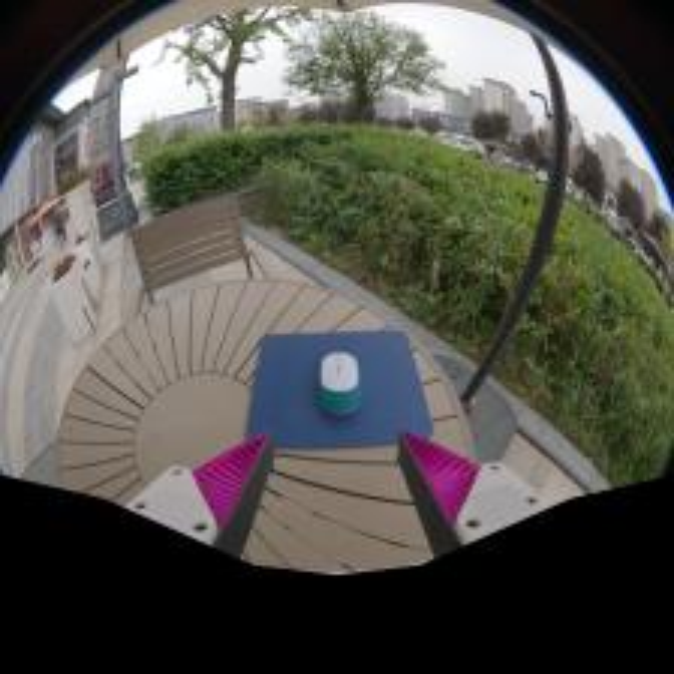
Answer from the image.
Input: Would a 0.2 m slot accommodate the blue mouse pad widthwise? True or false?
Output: False
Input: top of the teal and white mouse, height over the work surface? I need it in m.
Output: Approximately 0.040 m
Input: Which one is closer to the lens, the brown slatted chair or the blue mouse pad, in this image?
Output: The blue mouse pad
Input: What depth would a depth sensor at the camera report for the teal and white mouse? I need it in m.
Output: Approximately 0.363 m
